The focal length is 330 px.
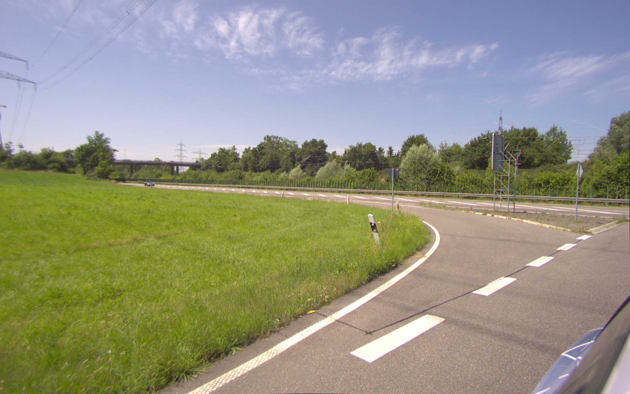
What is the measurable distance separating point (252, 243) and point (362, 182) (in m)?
43.7

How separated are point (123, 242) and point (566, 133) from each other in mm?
83643

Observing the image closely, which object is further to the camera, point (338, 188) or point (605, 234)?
point (338, 188)

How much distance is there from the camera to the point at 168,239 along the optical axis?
1075 cm

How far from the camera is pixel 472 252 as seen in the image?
8553mm

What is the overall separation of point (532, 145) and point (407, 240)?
69.5 metres

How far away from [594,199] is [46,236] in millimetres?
42551

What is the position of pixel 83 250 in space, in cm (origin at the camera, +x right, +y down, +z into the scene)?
(-641, 154, 919)

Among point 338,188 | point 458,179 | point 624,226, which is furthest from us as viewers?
point 338,188

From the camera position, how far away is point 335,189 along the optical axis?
5611cm

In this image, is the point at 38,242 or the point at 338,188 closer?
the point at 38,242

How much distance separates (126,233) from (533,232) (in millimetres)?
15145

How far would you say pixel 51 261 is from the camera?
7940mm

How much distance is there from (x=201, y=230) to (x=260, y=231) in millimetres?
2329

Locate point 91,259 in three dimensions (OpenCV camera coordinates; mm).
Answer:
(-5346, 1545, 7946)

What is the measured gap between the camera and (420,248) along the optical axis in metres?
8.95

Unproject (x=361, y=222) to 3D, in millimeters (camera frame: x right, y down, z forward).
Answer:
(2504, 1404, 16225)

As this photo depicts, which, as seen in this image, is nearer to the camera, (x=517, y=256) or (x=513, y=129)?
(x=517, y=256)

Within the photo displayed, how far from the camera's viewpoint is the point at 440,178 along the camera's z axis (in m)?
45.9

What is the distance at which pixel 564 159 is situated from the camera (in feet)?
198

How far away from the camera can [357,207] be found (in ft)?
80.8

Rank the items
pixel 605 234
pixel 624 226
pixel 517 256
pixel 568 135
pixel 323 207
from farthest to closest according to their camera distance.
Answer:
pixel 568 135
pixel 323 207
pixel 624 226
pixel 605 234
pixel 517 256

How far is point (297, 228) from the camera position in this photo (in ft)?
47.3
